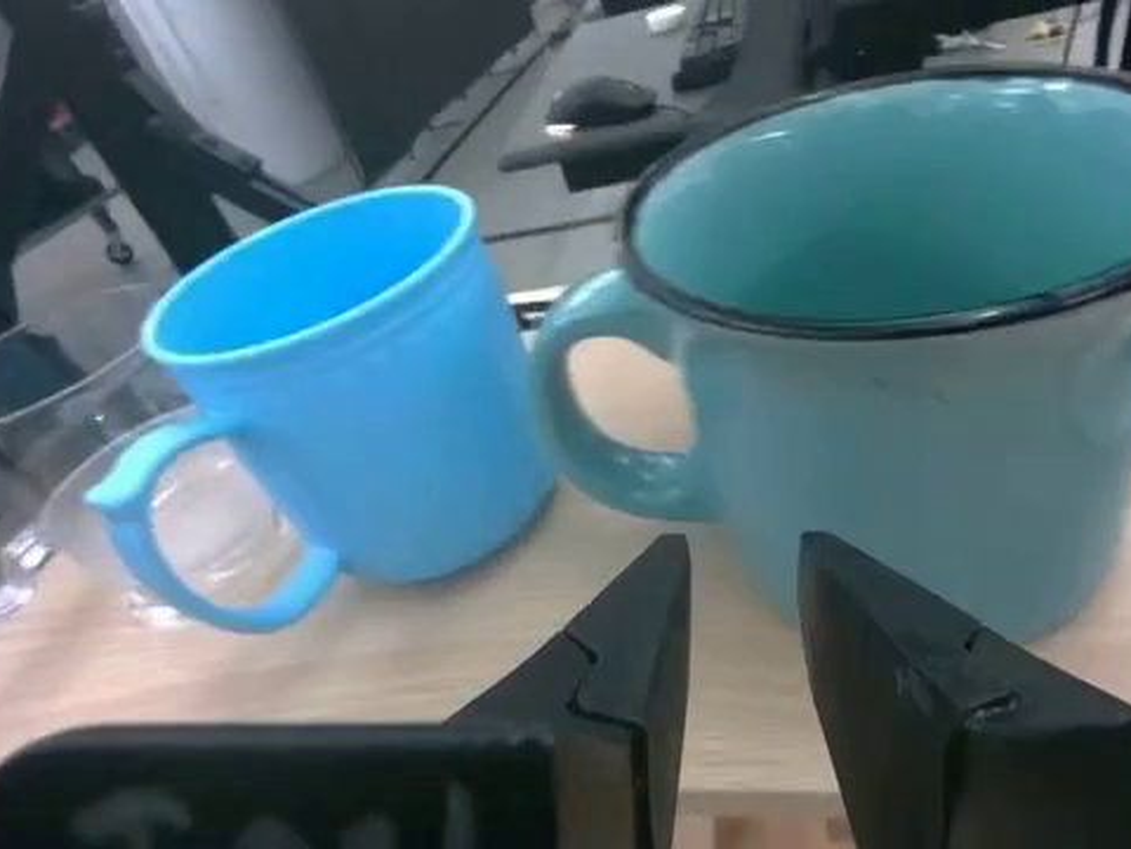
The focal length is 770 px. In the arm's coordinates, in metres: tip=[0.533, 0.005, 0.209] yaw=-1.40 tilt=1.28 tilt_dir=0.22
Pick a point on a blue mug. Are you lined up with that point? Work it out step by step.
Blue mug: pixel (333, 338)
Spot straight below the gripper: (789, 810)
Offset right in the image ~ -0.081 m
Offset up in the image ~ 0.066 m
Image right, in the arm's axes = (cos(yaw), sin(yaw)) = (cos(-1.40), sin(-1.40)) = (0.170, -0.985)
Image up, in the arm's axes = (-sin(yaw), cos(yaw)) = (0.985, 0.170)
Move = offset right * image right + offset up * image up = -0.081 * (0.170, -0.985) + 0.066 * (0.985, 0.170) = (0.051, 0.091) m
Goal = tip + move = (0.533, 0.005) + (0.051, 0.091) = (0.584, 0.096) m
Length of the move = sqrt(0.051**2 + 0.091**2) = 0.104 m
Lined up (within 0.02 m)? 0.104 >= 0.02, so no
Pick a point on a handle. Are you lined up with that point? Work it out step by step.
Handle: pixel (118, 496)
Spot straight below the gripper: (789, 810)
Offset right in the image ~ -0.125 m
Offset up in the image ~ 0.039 m
Image right, in the arm's axes = (cos(yaw), sin(yaw)) = (cos(-1.40), sin(-1.40)) = (0.170, -0.985)
Image up, in the arm's axes = (-sin(yaw), cos(yaw)) = (0.985, 0.170)
Move = offset right * image right + offset up * image up = -0.125 * (0.170, -0.985) + 0.039 * (0.985, 0.170) = (0.017, 0.130) m
Goal = tip + move = (0.533, 0.005) + (0.017, 0.130) = (0.550, 0.135) m
Length of the move = sqrt(0.017**2 + 0.130**2) = 0.131 m
Lined up (within 0.02 m)? 0.131 >= 0.02, so no
